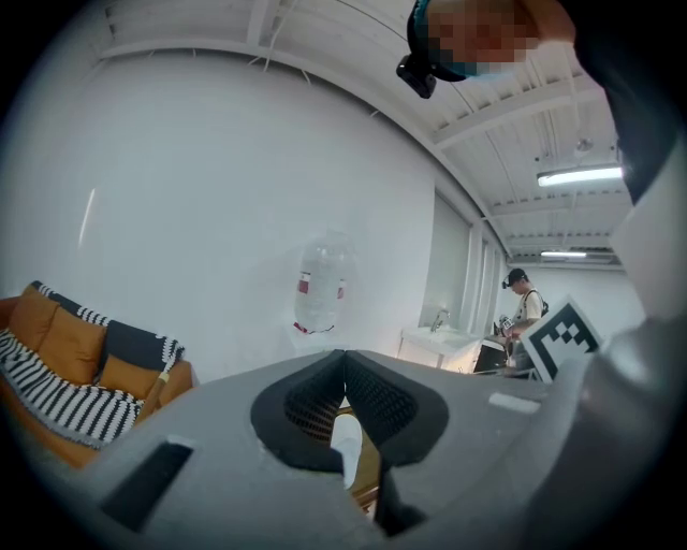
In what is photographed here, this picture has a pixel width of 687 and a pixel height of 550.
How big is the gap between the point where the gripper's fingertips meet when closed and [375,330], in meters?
1.233

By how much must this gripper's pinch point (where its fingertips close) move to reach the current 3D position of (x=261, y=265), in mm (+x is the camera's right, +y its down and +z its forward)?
(-473, -91, 743)

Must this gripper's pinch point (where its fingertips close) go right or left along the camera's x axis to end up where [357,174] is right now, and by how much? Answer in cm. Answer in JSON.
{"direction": "right", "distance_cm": 10.0}

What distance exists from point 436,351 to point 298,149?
1784 millimetres

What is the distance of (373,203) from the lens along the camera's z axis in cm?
120.6

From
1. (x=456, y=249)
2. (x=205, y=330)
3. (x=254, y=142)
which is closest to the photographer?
(x=205, y=330)

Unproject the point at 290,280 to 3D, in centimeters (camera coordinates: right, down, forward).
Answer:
(-31.8, 5.0, 93.2)

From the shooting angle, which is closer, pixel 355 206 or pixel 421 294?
pixel 355 206

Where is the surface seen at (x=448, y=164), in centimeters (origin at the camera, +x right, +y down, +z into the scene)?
(131.7, -136.3, 161.7)

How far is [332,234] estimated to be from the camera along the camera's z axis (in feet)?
2.867

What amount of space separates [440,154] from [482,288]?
293.6cm

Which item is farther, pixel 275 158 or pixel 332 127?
pixel 332 127

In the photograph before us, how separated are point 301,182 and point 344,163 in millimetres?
386

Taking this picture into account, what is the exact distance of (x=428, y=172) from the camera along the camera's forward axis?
64.45 inches

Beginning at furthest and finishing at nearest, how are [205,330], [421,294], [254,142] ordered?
[421,294]
[254,142]
[205,330]

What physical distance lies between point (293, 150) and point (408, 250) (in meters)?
1.219

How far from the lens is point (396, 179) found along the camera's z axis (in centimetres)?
134.1

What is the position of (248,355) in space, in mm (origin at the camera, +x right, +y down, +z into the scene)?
(-566, 491, 819)

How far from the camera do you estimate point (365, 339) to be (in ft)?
3.940

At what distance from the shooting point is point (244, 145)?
753 mm

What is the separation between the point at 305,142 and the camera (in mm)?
932

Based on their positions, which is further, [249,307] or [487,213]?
[487,213]

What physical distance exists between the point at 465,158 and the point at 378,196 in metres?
1.688

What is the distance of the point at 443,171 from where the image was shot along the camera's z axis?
5.937 ft

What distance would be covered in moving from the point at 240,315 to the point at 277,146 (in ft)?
3.503

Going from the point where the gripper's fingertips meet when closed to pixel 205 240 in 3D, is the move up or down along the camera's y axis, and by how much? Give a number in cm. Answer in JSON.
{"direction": "up", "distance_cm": 22.7}

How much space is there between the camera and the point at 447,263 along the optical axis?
211.5cm
